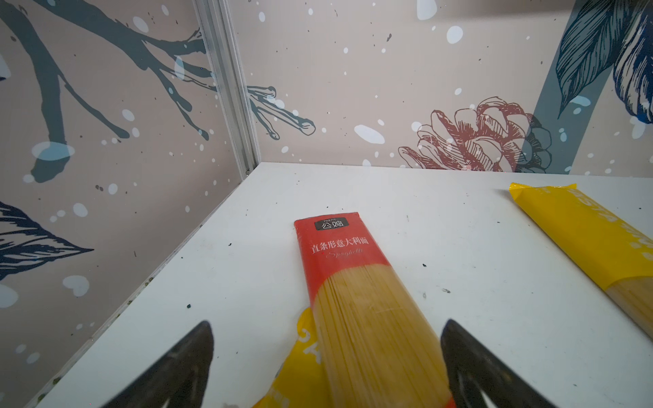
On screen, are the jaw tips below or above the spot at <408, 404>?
The jaw tips appear above the spot at <408, 404> in the picture.
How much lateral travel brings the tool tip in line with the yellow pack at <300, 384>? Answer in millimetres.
For the yellow pack at <300, 384>: 16 millimeters left.
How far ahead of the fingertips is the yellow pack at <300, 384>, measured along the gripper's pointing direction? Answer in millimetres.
Estimated 25 millimeters.
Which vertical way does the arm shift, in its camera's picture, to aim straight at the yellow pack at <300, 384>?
Head down to aim at the yellow pack at <300, 384>.
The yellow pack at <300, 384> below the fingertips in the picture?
Yes.
